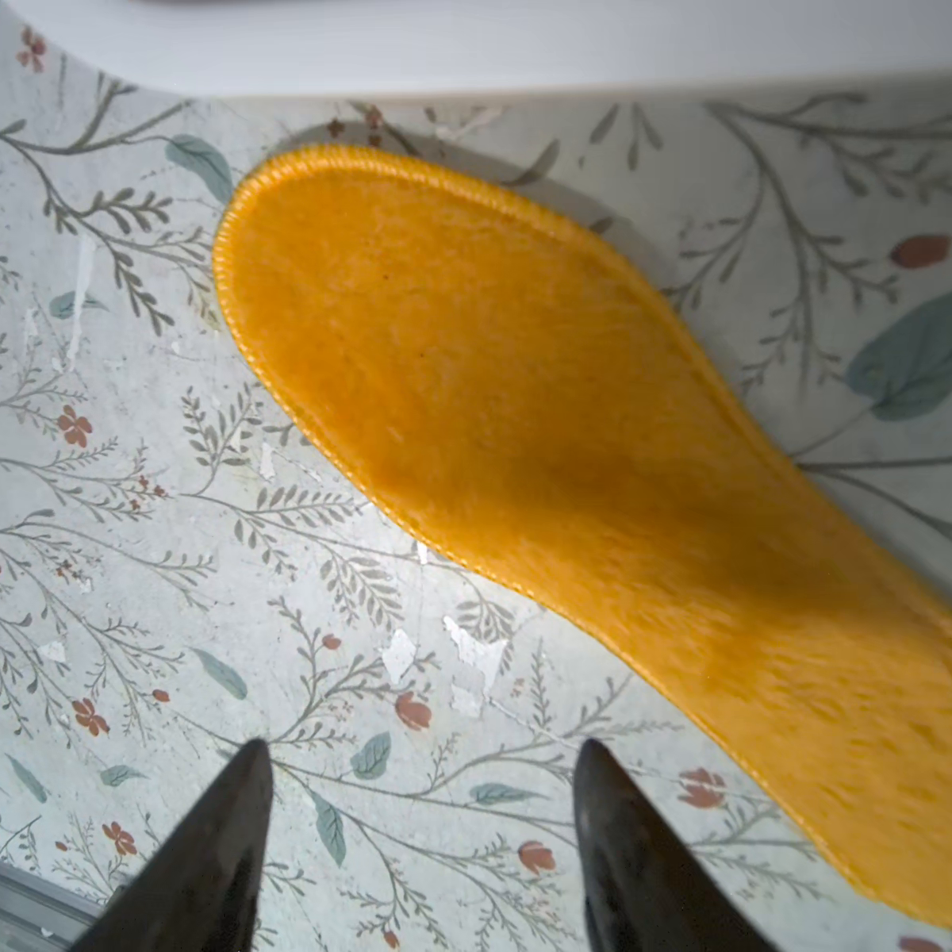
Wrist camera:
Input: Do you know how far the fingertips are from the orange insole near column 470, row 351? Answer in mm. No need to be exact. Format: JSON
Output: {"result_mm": 82}
